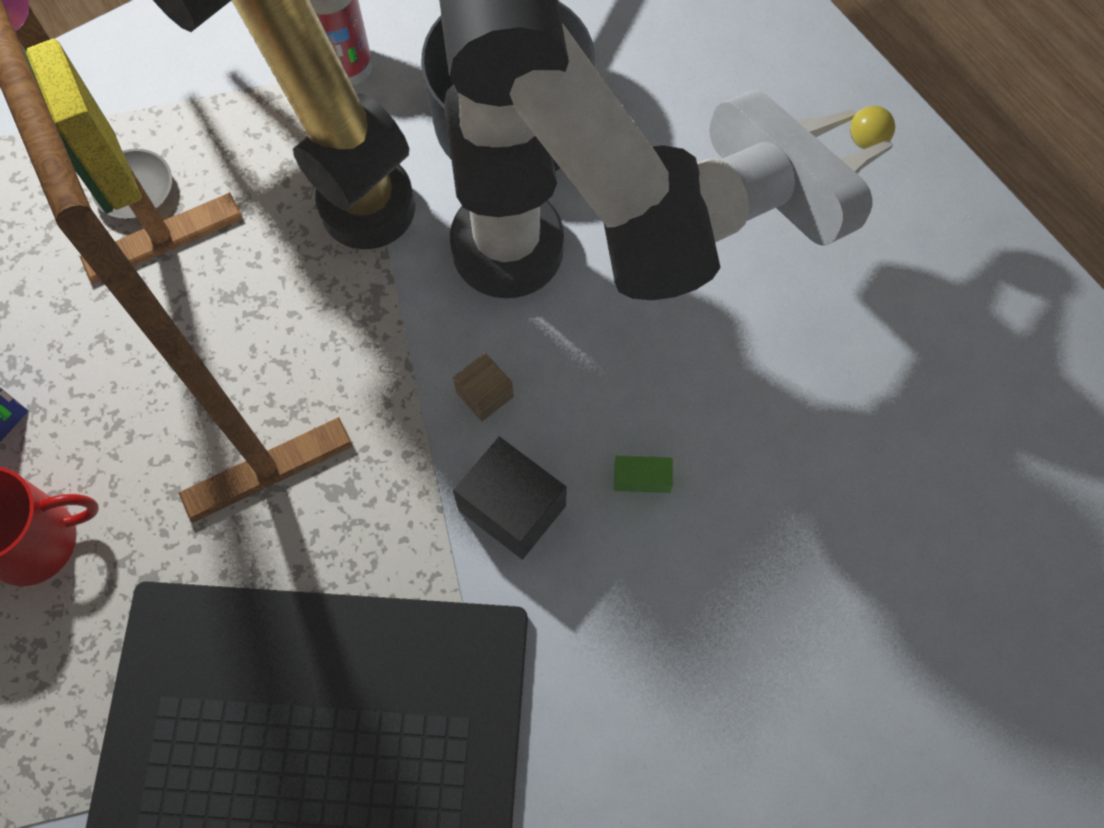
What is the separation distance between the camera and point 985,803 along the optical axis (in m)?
0.933

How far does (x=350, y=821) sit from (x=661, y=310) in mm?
544

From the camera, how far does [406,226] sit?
3.671ft

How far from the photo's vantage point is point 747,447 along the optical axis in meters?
1.047

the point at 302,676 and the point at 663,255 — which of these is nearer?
the point at 663,255

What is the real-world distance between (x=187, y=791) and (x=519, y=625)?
30.6cm

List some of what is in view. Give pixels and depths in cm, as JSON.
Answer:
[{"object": "cube", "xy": [483, 386], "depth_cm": 102.7}, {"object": "laptop", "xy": [311, 712], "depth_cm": 94.7}]

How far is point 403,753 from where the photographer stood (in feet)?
3.066

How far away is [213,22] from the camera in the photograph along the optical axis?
122.5cm

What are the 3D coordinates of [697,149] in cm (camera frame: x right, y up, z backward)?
(15.2, 27.5, -116.5)

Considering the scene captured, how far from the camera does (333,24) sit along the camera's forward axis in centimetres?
110.1

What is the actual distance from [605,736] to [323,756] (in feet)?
0.779

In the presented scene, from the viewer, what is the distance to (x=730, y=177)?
89.9 cm

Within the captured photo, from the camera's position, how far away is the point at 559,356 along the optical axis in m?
1.081

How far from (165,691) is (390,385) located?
0.336 meters

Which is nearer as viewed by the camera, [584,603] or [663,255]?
[663,255]

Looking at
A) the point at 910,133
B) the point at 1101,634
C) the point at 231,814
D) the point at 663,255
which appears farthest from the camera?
the point at 910,133

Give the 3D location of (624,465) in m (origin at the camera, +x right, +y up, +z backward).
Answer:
(0.065, -0.047, -1.013)
